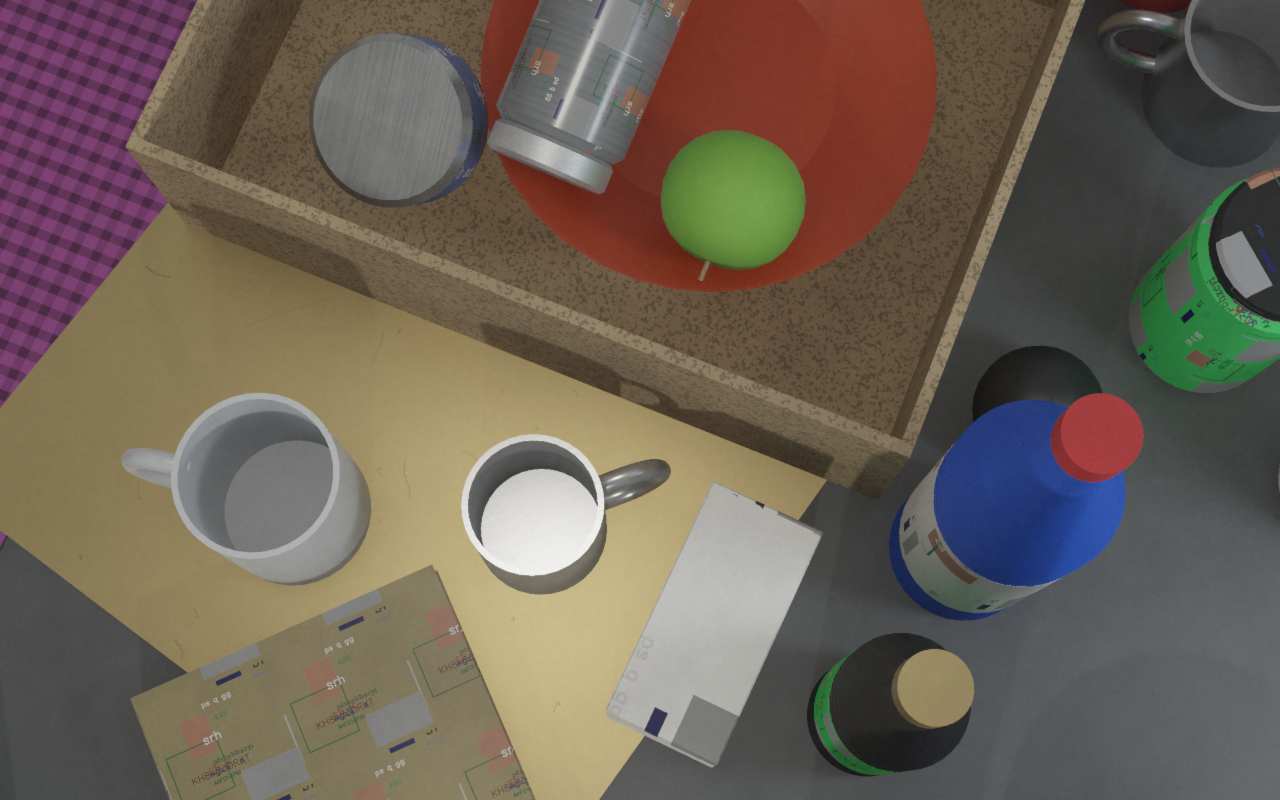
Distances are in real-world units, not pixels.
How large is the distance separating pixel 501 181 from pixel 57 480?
11.14 inches

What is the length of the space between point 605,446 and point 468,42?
0.784ft

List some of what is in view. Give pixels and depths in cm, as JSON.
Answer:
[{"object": "bottle", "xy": [891, 706], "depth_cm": 75.1}, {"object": "can", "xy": [398, 120], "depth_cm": 90.9}]

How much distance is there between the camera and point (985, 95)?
101.8cm

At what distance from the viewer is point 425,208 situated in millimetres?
1004

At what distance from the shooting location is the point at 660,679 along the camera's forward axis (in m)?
0.878

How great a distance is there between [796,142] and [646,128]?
0.077 meters

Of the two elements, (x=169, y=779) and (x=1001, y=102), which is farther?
(x=1001, y=102)

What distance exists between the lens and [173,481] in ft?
2.849

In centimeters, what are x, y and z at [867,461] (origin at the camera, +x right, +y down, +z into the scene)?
(11.0, 3.0, 89.7)

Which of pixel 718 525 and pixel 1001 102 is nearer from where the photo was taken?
pixel 718 525

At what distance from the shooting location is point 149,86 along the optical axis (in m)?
2.005

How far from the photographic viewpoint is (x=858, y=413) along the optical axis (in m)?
0.980

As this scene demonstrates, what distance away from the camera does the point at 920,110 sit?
0.941 meters

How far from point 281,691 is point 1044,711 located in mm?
387

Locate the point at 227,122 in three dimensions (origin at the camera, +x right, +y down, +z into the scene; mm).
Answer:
(-220, -148, 989)

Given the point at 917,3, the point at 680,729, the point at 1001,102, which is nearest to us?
the point at 680,729

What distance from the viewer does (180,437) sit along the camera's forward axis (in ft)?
3.215
